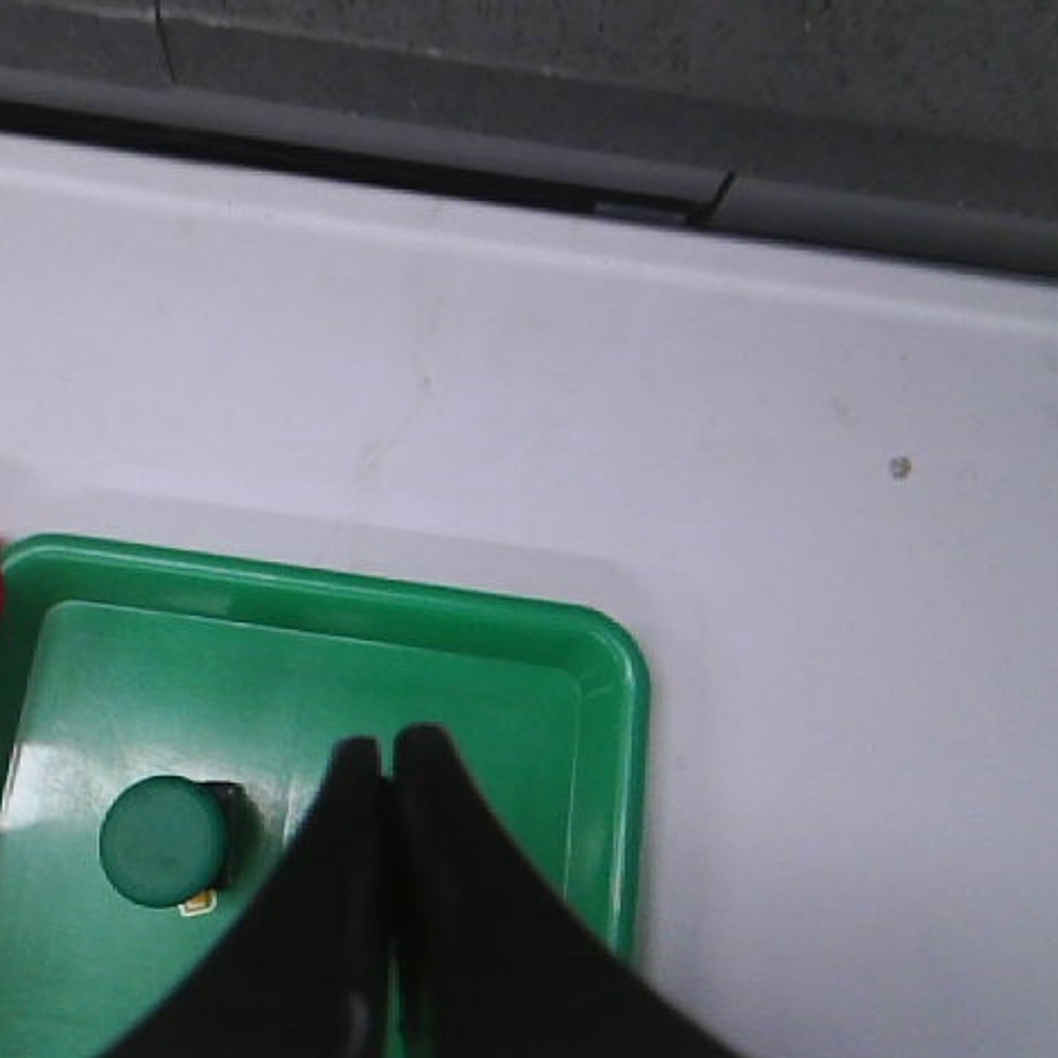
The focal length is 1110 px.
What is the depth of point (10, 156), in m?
0.483
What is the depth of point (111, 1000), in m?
0.390
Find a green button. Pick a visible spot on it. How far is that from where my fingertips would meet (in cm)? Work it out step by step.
Where the fingertips would meet: at (409, 820), depth: about 11.7 cm
Green button: at (165, 833), depth: about 33.3 cm
Ahead = object depth - fingertip depth = 33.3 - 11.7 = 21.6 cm
Right of the fingertips: about -6.7 cm
Down from the fingertips: about 6.3 cm
Total distance = sqrt(ahead^2 + right^2 + down^2) = sqrt(21.6^2 + (-6.7)^2 + 6.3^2) = 23.5 cm
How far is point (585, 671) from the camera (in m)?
0.421
